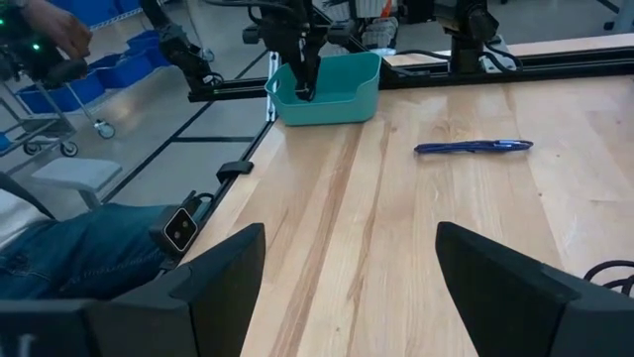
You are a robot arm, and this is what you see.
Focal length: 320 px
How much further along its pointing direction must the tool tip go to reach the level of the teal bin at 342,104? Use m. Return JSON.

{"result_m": 0.446}

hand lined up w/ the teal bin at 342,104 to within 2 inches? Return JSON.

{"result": true}

